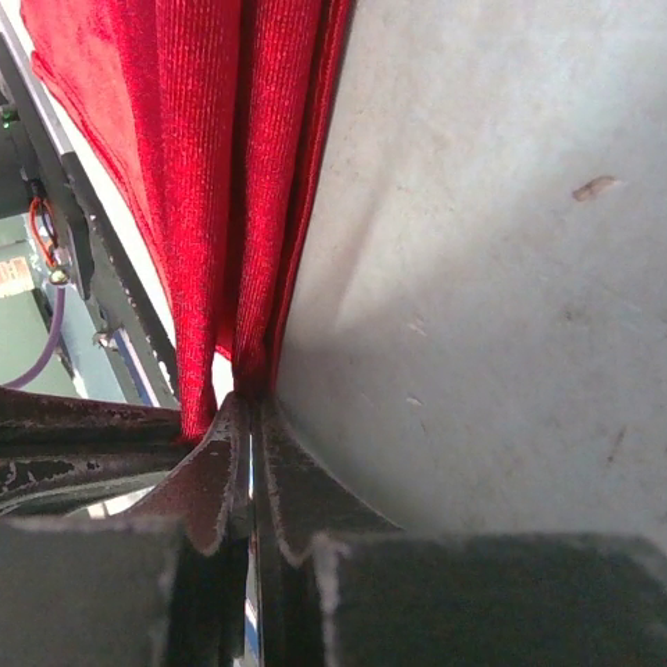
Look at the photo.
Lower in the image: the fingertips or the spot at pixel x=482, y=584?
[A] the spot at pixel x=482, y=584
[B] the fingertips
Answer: [A] the spot at pixel x=482, y=584
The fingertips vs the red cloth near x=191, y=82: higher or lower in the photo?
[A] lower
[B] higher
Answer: [A] lower
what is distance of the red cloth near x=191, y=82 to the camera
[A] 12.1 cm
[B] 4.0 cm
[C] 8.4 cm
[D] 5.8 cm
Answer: [C] 8.4 cm
